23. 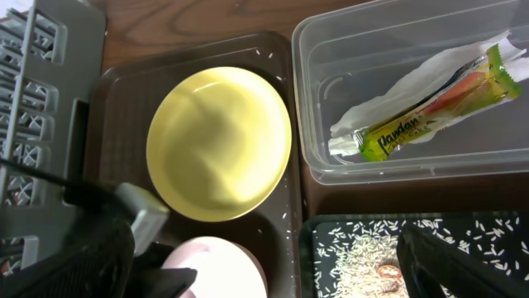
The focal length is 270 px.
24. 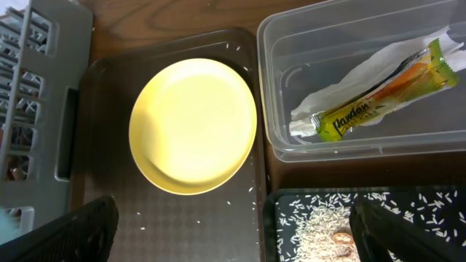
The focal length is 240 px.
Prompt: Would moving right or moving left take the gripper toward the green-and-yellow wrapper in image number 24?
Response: Right.

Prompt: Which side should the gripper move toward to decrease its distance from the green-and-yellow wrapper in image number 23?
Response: Right.

